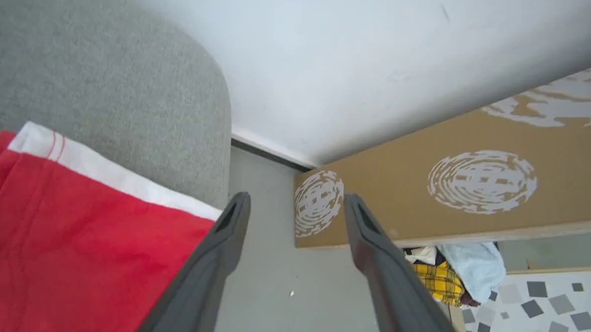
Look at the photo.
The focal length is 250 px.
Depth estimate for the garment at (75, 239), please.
0.14 m.
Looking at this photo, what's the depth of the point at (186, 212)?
0.21 m.
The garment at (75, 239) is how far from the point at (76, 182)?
0.03 m.
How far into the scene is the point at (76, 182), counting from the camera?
0.14 m.
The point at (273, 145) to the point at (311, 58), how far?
0.34 m.
